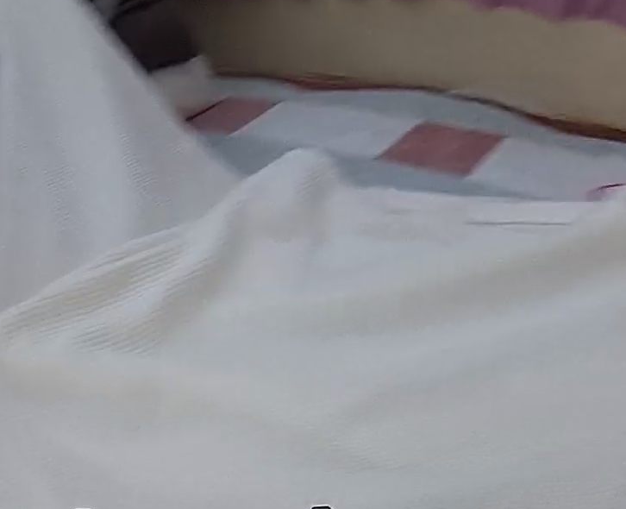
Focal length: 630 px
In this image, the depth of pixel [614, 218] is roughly 0.308 metres.
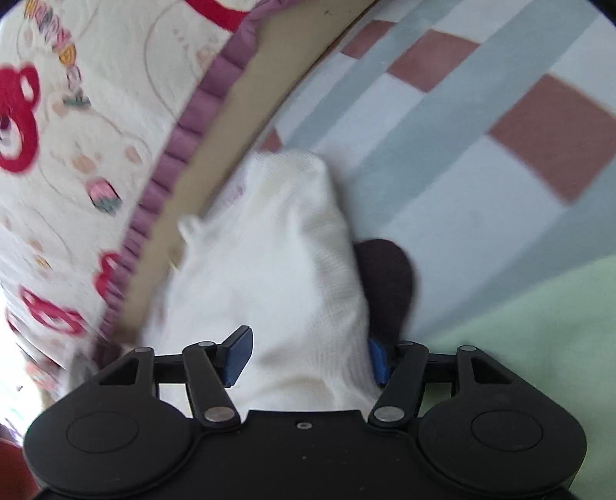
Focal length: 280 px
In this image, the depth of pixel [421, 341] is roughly 0.128 metres.
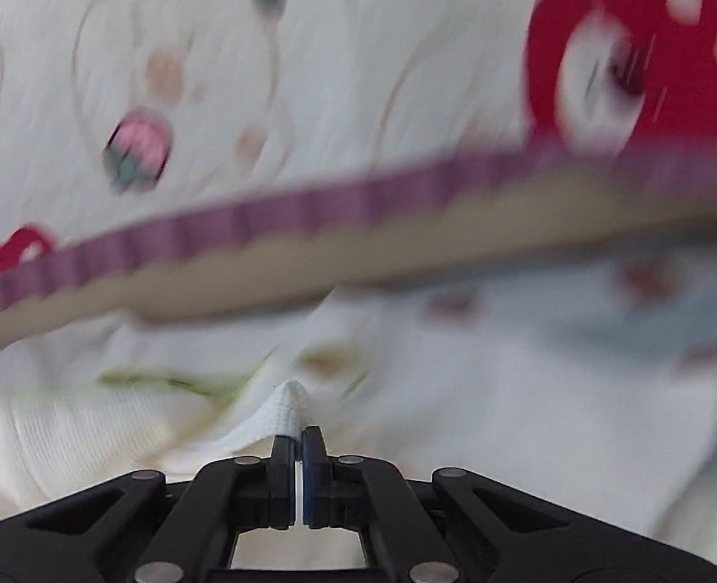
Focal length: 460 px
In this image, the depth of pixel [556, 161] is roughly 0.381 metres.
